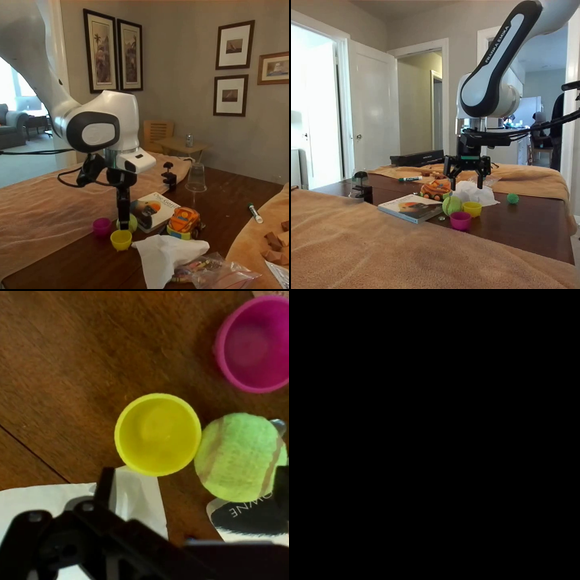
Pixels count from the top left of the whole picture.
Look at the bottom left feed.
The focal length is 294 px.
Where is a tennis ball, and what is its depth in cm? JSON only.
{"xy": [241, 457], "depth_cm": 18.5}
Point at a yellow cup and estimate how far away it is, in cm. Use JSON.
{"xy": [157, 434], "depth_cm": 23.2}
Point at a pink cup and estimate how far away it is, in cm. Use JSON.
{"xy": [262, 344], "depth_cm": 21.5}
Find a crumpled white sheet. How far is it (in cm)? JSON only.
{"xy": [21, 504], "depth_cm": 24.7}
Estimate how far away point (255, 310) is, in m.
0.190
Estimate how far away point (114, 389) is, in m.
0.223
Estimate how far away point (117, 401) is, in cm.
22.6
